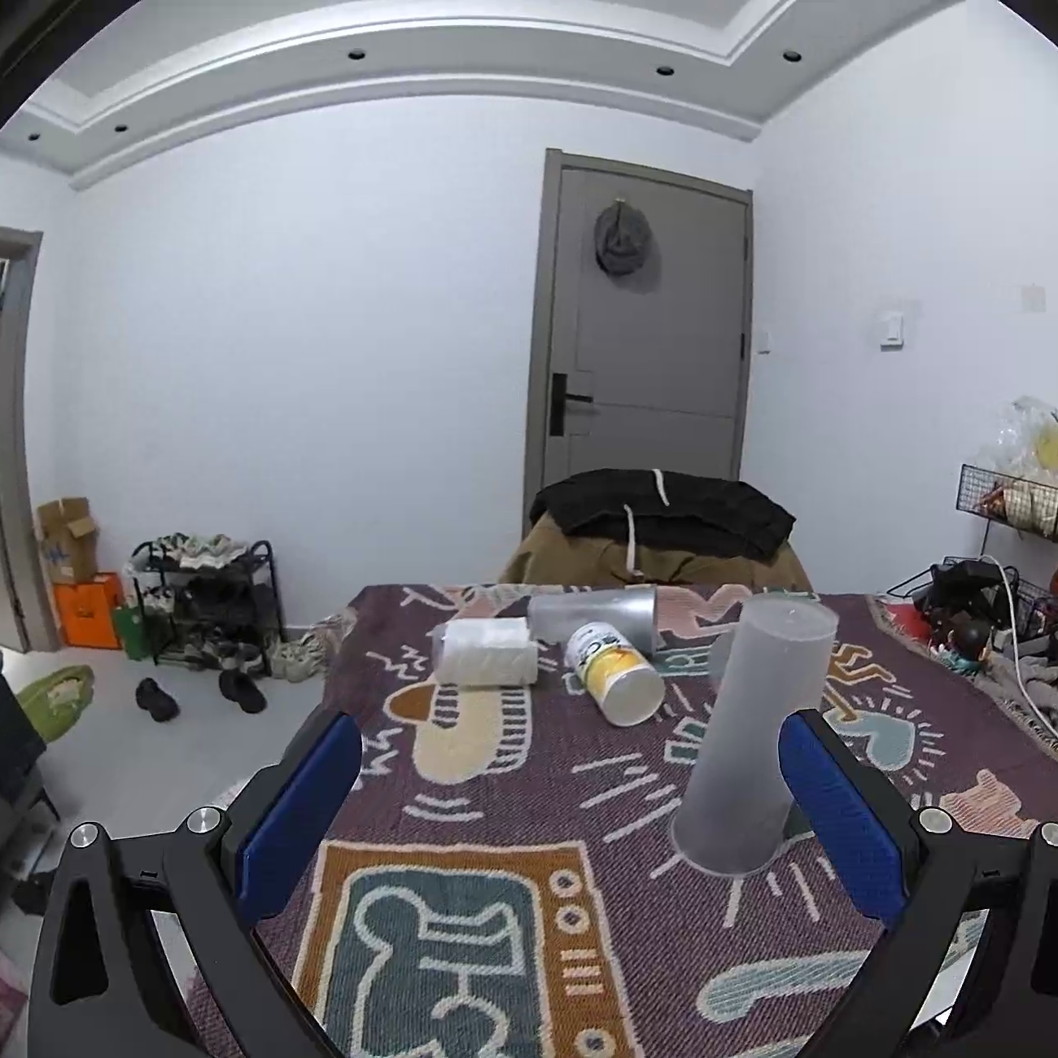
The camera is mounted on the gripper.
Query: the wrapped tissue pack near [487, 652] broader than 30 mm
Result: yes
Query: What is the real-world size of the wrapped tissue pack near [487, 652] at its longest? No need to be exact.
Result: 103 mm
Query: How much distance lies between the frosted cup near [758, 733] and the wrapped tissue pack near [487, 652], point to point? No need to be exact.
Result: 291 mm
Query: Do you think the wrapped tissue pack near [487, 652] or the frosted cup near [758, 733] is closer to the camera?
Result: the frosted cup
